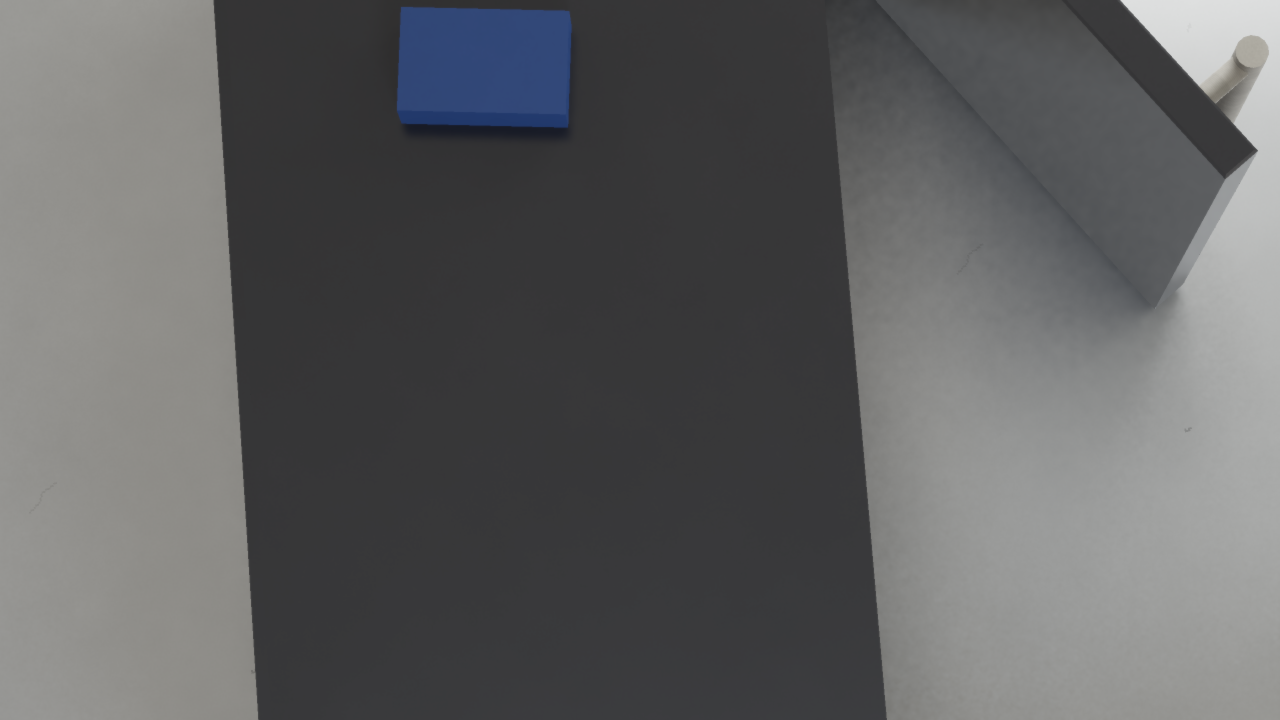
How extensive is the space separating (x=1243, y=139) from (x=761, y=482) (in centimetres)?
18.7

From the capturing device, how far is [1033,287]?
158.4 centimetres

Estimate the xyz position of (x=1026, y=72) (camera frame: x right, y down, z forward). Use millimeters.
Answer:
(133, -99, 1475)

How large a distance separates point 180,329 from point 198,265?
25mm

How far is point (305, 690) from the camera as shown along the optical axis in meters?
1.328

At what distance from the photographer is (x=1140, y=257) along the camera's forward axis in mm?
1535

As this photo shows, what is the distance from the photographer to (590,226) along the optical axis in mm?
1350

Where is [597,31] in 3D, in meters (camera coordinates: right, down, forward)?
(-0.013, -0.104, 1.360)

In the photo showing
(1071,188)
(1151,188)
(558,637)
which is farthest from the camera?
(1071,188)

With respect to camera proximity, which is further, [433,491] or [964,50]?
[964,50]

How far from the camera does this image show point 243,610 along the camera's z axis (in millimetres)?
1571

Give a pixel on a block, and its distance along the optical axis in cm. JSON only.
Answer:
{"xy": [484, 67], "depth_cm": 134.0}

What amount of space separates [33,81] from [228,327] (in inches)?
4.72

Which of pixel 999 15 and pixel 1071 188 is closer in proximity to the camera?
pixel 999 15

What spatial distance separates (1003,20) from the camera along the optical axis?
1448 mm

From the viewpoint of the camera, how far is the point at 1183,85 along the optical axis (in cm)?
135.3

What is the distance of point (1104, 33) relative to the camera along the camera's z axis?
4.450 feet

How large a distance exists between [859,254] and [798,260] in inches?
9.56
